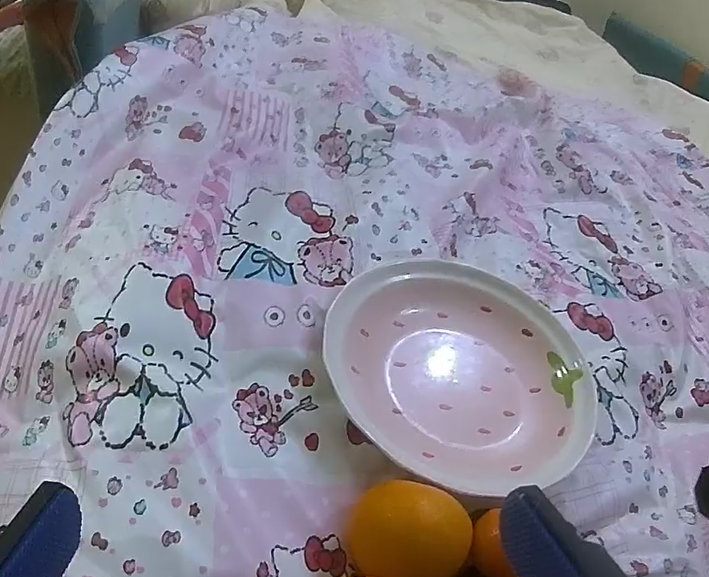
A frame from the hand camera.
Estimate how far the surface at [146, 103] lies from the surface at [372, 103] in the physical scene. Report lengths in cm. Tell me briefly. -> About 28.2cm apart.
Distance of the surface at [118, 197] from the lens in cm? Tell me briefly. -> About 37.7cm from the camera.
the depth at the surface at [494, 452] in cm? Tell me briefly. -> Maybe 29.6cm.
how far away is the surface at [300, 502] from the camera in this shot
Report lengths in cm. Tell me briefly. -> Around 23.7cm.
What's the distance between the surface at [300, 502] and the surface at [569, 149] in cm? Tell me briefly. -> approx 55.3cm
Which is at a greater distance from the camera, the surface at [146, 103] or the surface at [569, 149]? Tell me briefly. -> That's the surface at [569, 149].
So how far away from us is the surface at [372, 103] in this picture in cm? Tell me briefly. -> 60.8cm from the camera.
